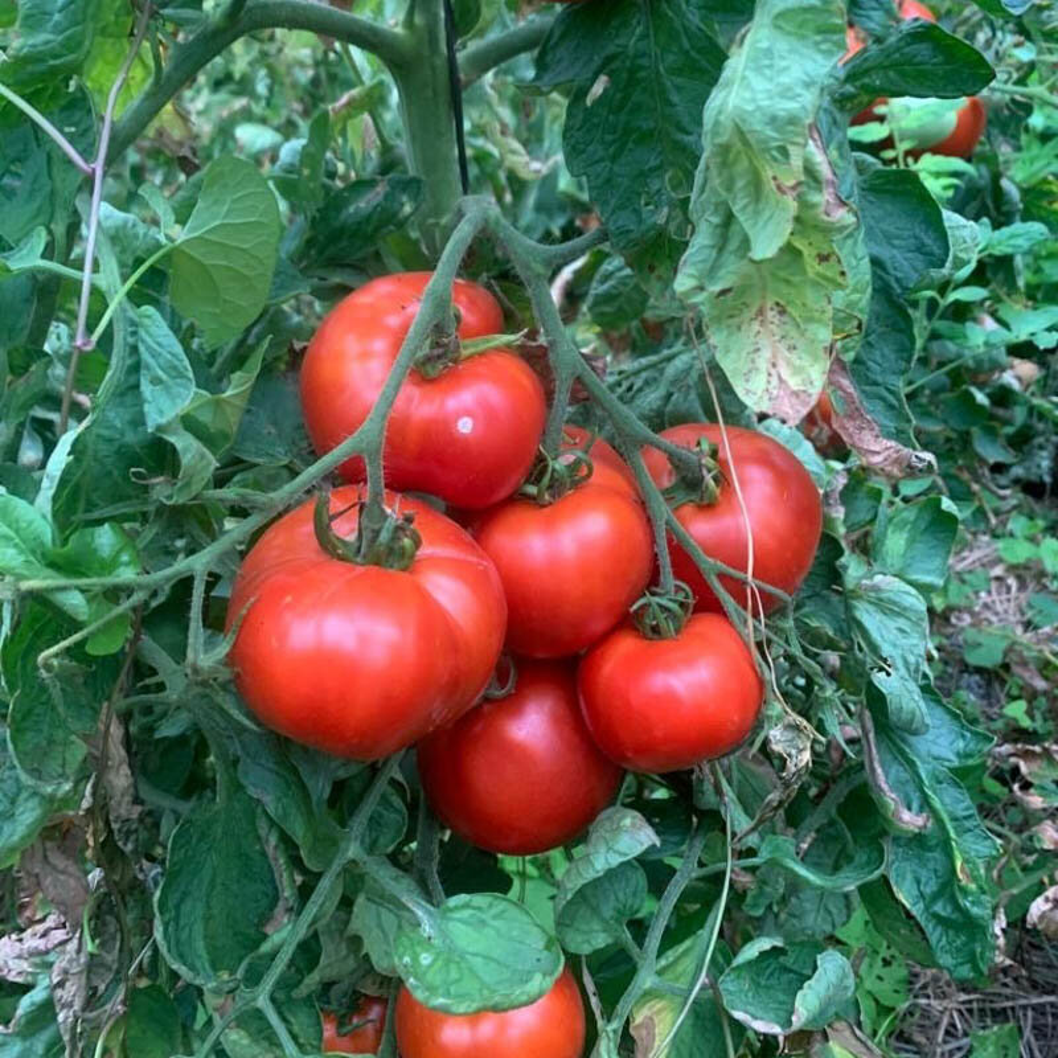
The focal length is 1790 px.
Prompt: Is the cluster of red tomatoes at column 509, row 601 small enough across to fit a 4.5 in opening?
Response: No

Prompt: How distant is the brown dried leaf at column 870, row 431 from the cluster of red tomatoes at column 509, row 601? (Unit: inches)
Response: Approximately 5.8 in

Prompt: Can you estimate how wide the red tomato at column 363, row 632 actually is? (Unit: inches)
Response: Approximately 3.4 in

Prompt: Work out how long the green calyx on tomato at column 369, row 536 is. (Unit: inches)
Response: Approximately 1.4 in

